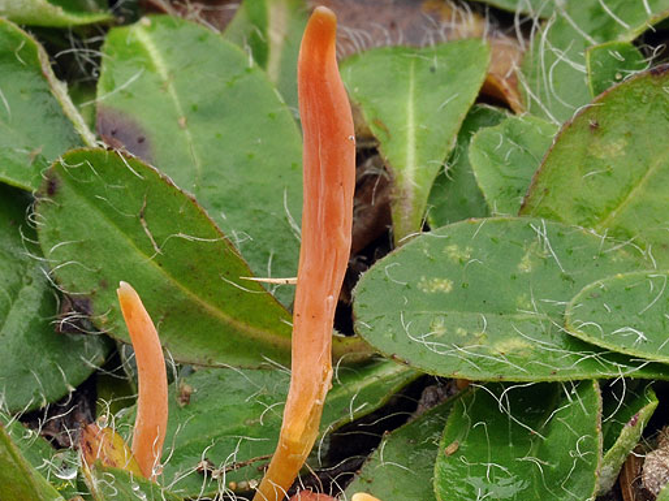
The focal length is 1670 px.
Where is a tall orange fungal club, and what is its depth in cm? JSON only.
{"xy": [314, 250], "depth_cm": 11.4}
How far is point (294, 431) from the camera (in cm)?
12.2
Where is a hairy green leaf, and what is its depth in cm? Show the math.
Pixel: (492, 301)
Edges: (354, 301), (646, 262)
Size in pixels = √((646 − 354)² + (301 − 262)²) = 295 px
Actual size ≈ 2.2 cm
Distance = focal length × actual size ÷ size in pixels = 1670 × 2.2 ÷ 295 = 12.5 cm
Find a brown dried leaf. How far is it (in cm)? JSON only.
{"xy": [418, 26], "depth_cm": 16.2}
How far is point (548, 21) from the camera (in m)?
0.153
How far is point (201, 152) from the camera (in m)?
0.143
